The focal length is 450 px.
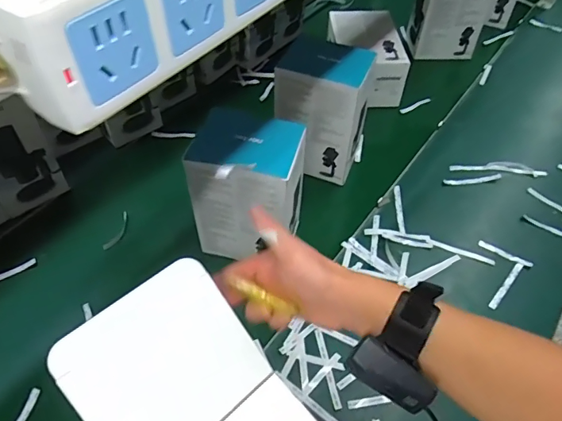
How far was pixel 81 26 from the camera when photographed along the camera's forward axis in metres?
0.153

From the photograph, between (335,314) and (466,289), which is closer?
(335,314)

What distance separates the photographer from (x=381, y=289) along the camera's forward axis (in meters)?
0.391

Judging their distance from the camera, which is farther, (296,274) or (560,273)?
(560,273)

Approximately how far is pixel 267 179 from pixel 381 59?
0.524 meters

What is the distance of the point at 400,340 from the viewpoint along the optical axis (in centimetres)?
37.2

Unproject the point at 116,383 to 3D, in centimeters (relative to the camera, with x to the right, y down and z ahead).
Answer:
(-13.9, 14.6, 38.2)

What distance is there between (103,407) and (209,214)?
0.364m

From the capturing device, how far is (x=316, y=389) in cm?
64.1

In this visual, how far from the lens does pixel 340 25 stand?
1067 millimetres

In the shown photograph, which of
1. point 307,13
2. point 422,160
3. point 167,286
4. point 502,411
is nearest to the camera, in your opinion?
point 502,411

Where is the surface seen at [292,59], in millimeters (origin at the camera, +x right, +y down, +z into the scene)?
(19, -251, 753)

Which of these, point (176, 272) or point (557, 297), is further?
point (557, 297)

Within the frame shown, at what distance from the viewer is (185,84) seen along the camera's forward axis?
1017mm

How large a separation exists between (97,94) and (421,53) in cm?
114.7

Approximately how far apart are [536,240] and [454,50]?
57.8cm

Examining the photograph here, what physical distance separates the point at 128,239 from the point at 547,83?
3.551 feet

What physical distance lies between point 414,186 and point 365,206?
266mm

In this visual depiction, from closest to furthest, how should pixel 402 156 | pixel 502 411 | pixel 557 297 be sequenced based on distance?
pixel 502 411
pixel 557 297
pixel 402 156

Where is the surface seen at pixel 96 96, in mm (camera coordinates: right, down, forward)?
(-70, -43, 170)

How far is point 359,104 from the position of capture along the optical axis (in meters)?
0.782

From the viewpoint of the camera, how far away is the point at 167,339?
1.339 feet

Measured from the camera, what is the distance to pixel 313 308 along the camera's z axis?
1.338ft
